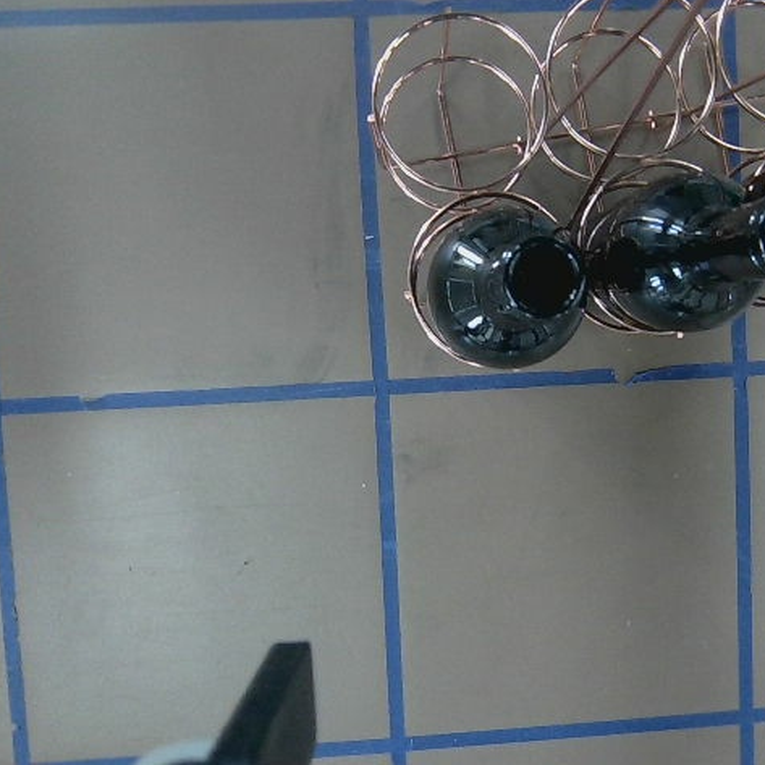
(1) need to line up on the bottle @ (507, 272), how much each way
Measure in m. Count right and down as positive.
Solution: (-0.004, -0.084)
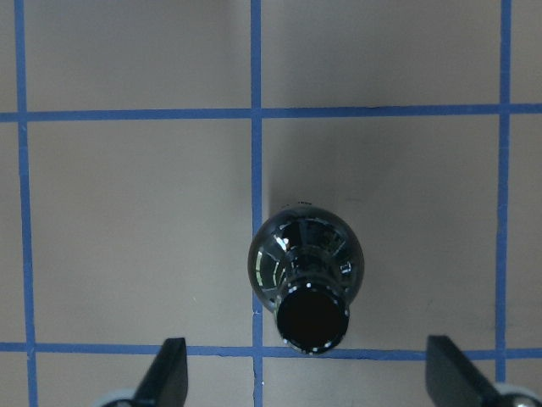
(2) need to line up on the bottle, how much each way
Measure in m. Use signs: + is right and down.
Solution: (+0.003, -0.030)
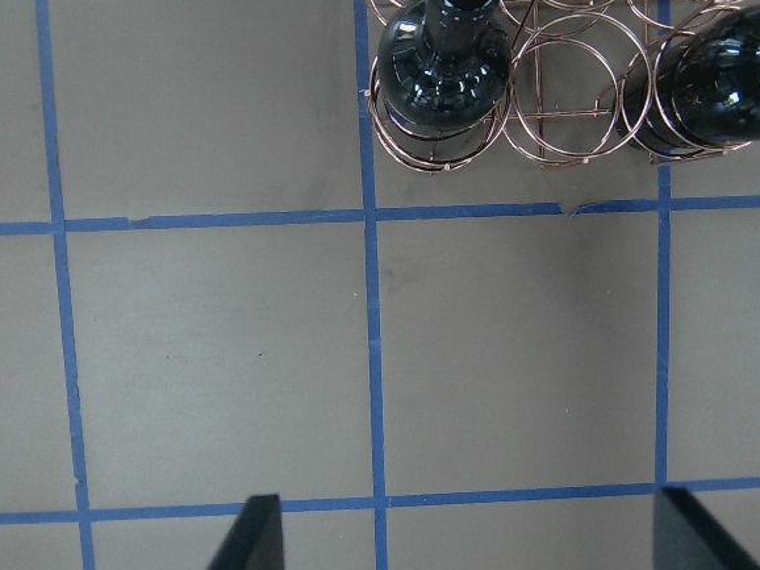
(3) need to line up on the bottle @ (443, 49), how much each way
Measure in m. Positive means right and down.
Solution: (-0.001, -0.152)
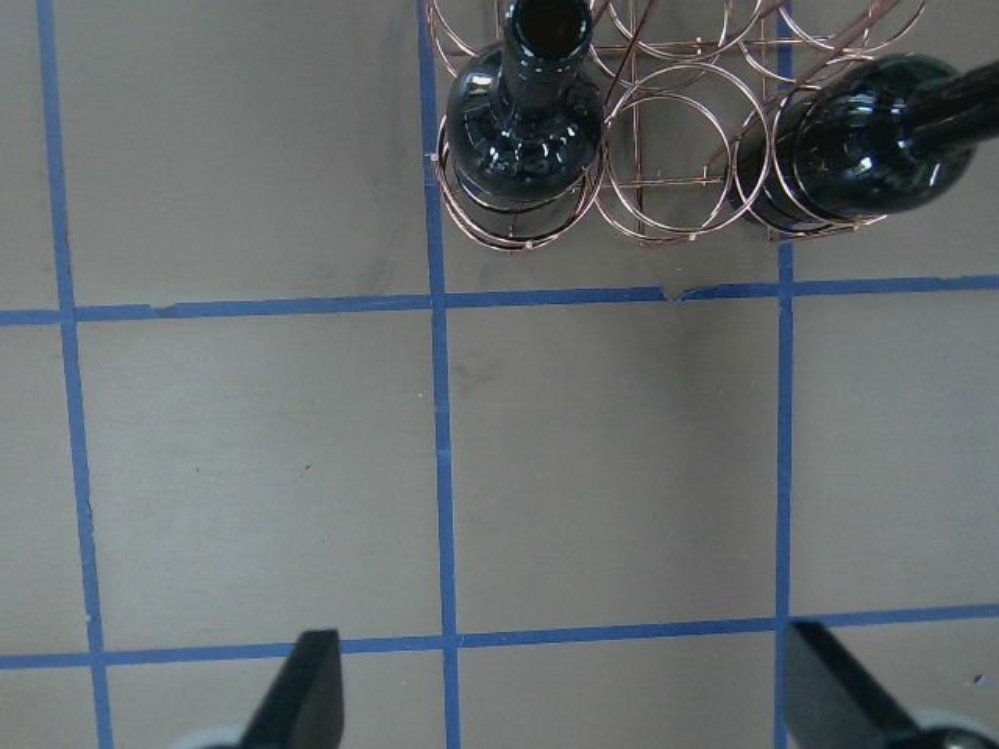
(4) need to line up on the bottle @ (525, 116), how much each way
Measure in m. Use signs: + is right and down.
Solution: (-0.004, -0.150)
